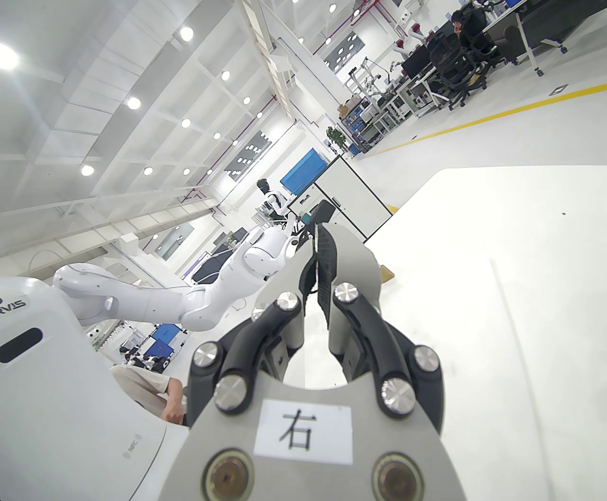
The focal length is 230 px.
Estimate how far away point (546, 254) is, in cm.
25.6
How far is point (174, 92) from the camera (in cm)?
350.2
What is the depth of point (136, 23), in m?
2.33
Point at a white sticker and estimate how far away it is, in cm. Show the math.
Position in the image: (291, 430)
Opposite edges: (258, 427), (352, 436)
Apparent size = √((352 - 258)² + (436 - 427)²) = 94 px
Actual size ≈ 2.2 cm
Depth = focal length · actual size / apparent size = 230 · 2.2 / 94 = 5.4 cm
